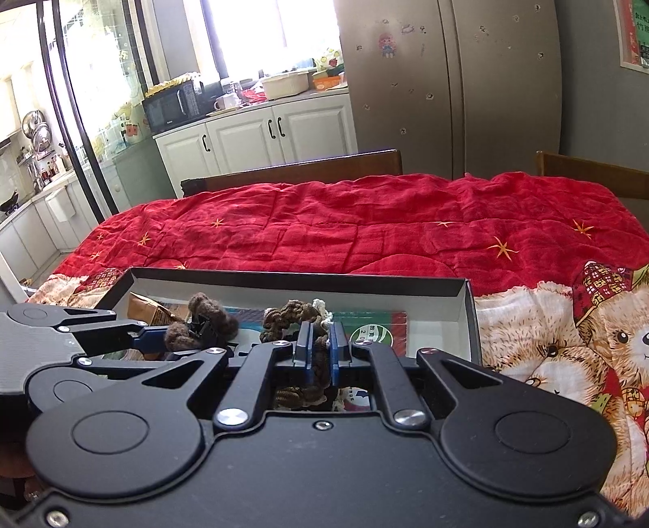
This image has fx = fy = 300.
Q: Range to the spot at pixel (248,30)?
A: 1.62 m
Q: Find the distance between the spot at pixel (204,446) and the camera.
A: 0.05 m
Q: Give the depth of the spot at pixel (402,258) relative to the camera.
A: 0.27 m
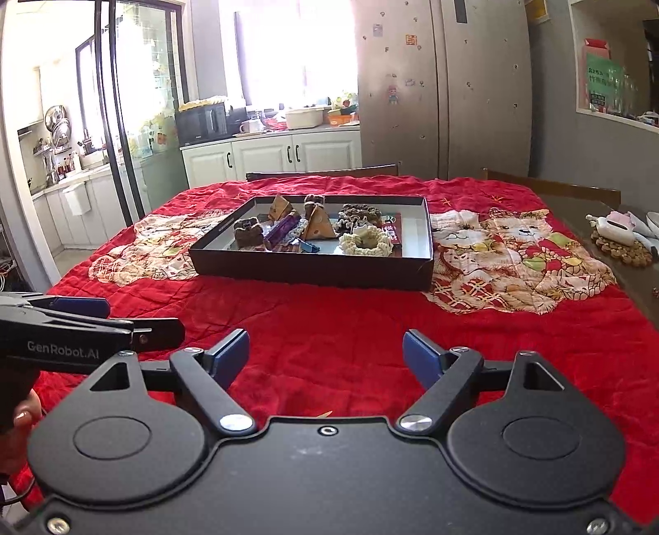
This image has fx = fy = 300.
Q: Range to the spot at pixel (259,288)?
A: 0.38 m
Q: Find the distance between the spot at pixel (135,221) and the camera.
A: 1.85 m
Q: Give the depth of the spot at pixel (337,504) relative to the camera.
A: 0.04 m
